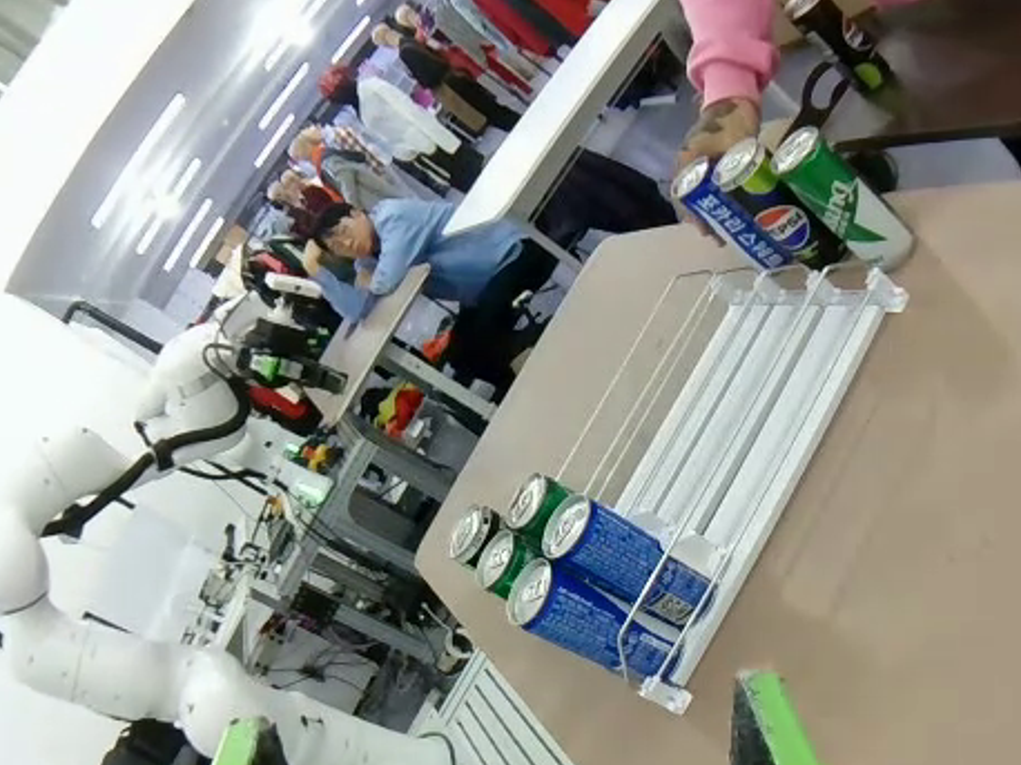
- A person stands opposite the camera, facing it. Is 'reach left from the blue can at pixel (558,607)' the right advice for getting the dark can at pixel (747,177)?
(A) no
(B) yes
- B
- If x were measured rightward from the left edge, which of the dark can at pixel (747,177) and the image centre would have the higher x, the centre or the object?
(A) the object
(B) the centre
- A
